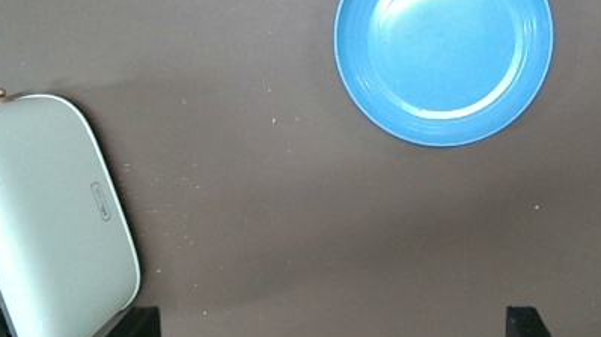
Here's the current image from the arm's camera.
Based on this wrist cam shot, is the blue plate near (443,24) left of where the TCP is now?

nope

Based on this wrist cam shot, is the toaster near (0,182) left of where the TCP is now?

yep

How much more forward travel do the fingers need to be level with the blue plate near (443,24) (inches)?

15.5 in

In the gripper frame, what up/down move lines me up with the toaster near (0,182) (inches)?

1.0 in down

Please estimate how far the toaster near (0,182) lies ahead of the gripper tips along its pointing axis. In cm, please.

27.0 cm

